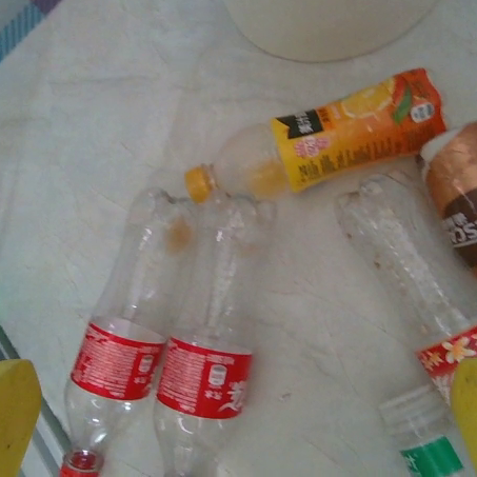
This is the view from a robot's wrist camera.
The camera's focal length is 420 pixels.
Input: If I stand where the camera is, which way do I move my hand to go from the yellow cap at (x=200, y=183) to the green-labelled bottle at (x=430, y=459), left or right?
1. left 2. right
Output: 2
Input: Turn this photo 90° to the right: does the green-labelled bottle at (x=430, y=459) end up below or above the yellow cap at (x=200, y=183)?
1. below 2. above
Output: 1
